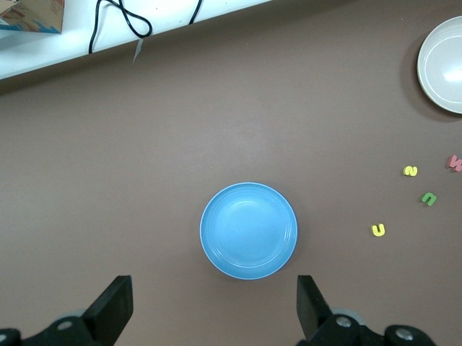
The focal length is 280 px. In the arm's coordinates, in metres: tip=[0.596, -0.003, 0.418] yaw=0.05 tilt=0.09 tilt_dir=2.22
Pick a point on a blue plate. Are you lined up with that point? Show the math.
Blue plate: at (248, 230)
Going straight down, the gripper lands at: (238, 202)
Gap right in the image ≈ 0.019 m
Gap up in the image ≈ -0.057 m
Image right, in the arm's axes = (cos(yaw), sin(yaw)) = (cos(0.05), sin(0.05)) = (0.999, 0.050)
Image up, in the arm's axes = (-sin(yaw), cos(yaw)) = (-0.050, 0.999)
Move = gap right × image right + gap up × image up = 0.019 × (0.999, 0.050) + (-0.057) × (-0.050, 0.999) = (0.022, -0.056) m
New position = tip + move = (0.596, -0.003) + (0.022, -0.056) = (0.618, -0.059) m
Length of the move = √(0.022² + (-0.056)²) = 0.060 m
Lined up (within 0.02 m)? 0.060 ≥ 0.02, so no
